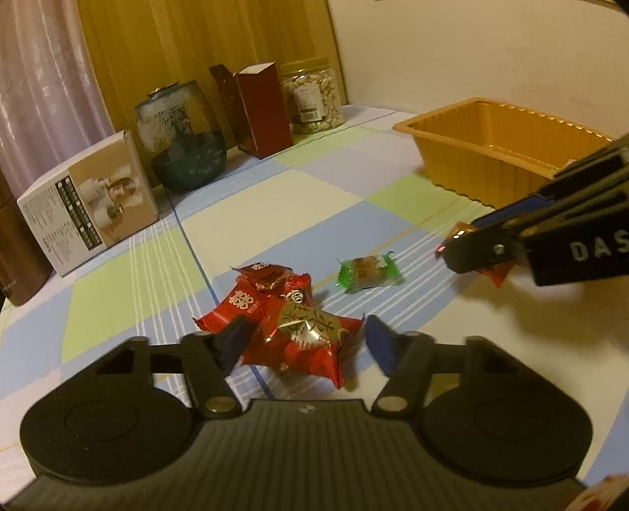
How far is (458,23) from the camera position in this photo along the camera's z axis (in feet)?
1.025

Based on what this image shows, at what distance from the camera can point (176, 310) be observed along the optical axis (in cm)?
23.0

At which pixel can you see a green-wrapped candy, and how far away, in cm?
[368,269], 19.8 cm

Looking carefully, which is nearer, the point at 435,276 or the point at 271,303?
the point at 271,303

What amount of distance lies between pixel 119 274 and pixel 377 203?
295 mm

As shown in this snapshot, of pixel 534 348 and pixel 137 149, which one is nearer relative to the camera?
pixel 534 348

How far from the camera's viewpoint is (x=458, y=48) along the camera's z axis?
0.344 m

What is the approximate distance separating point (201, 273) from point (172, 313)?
2.02 inches

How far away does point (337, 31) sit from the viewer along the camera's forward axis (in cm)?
52.9

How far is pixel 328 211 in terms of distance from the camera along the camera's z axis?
294 mm

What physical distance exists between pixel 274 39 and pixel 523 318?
61.0cm

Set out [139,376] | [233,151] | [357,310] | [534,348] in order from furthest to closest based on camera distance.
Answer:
[233,151]
[357,310]
[534,348]
[139,376]

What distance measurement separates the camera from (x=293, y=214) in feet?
0.995

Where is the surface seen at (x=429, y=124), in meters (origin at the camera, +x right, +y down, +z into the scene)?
(0.134, -0.135, 0.278)

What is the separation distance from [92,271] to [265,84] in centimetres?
36.5

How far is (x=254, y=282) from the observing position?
18.7 centimetres

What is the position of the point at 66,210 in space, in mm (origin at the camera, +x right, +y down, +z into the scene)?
(-314, -51, 289)

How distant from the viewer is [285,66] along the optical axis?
1.450ft
